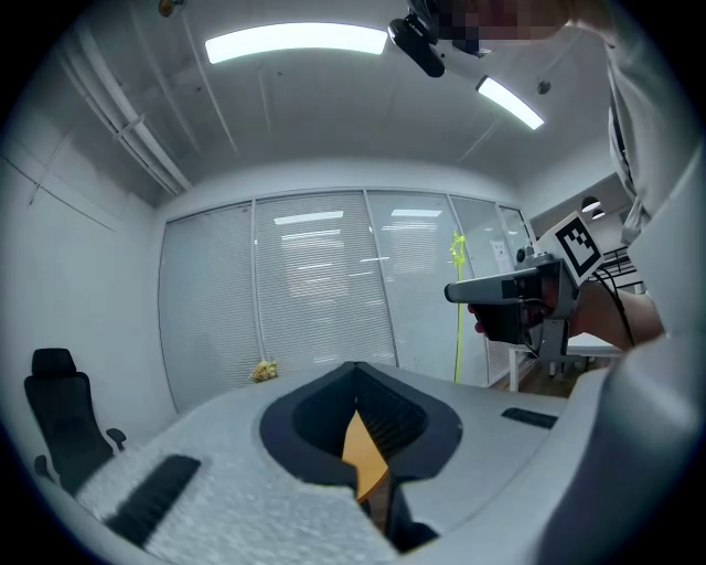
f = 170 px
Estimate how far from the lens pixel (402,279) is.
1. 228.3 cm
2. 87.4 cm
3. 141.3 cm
3. 141.3 cm
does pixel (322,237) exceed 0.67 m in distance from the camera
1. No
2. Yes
2. Yes
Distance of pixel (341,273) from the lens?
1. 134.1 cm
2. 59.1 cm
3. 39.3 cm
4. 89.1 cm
1. 134.1 cm
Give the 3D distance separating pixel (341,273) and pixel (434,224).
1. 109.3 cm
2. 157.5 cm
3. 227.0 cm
1. 109.3 cm
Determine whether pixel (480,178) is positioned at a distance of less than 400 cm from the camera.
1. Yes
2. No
1. Yes
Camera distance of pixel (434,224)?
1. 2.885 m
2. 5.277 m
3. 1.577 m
3. 1.577 m
